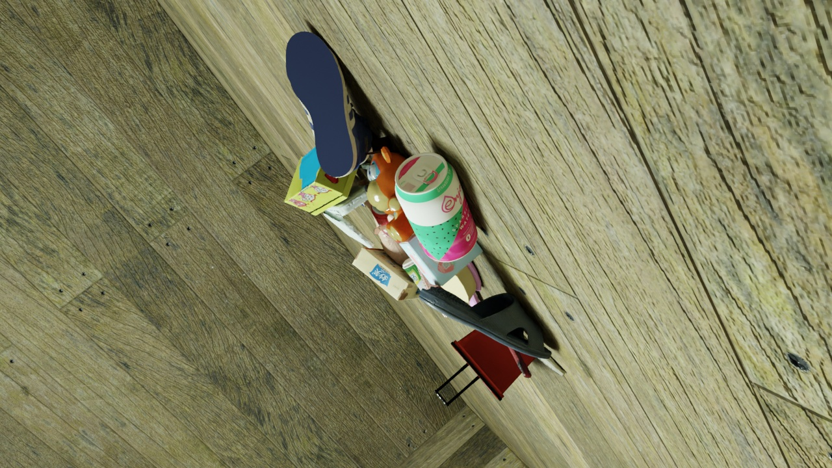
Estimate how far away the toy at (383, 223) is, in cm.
146.0
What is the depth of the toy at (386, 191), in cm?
99.4
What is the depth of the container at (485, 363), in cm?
120.1
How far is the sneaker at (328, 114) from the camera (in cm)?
99.6
